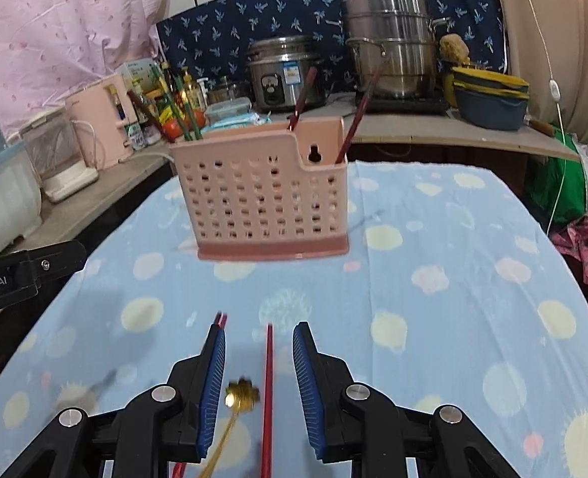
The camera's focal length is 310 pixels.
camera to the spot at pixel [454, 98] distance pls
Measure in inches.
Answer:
It's roughly 33.2 in from the lens.
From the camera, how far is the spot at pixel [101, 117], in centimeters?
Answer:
About 66.1 cm from the camera.
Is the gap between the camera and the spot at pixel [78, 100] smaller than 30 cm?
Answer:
No
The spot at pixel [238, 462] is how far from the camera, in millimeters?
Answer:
It's roughly 173 mm from the lens.
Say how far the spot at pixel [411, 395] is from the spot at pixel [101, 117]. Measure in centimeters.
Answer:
Just about 86.5 cm.
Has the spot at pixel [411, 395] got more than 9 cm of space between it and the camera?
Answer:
Yes
